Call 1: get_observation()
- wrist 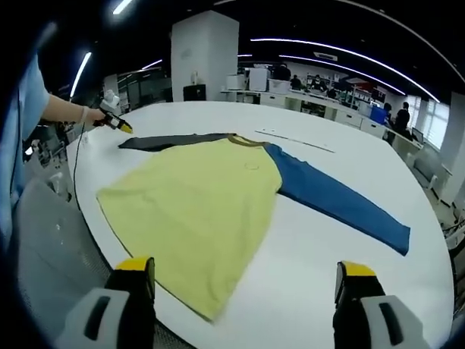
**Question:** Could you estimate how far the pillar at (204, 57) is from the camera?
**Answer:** 2.22 meters.

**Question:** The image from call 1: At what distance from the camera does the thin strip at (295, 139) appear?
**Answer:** 0.52 meters.

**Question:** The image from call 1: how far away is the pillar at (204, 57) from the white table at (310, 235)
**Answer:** 3.01 meters.

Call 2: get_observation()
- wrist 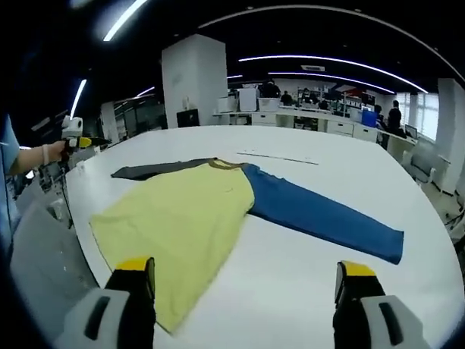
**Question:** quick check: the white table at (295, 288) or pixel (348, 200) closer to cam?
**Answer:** The white table at (295, 288).

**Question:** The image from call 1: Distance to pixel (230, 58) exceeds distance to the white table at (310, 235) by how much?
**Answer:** 2.45 meters.

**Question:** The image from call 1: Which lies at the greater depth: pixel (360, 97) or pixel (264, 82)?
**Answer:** Pixel (360, 97).

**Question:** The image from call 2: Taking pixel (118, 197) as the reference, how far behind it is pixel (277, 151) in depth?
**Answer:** 0.19 meters.

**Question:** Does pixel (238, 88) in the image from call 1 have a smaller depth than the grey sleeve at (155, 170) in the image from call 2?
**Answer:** No.

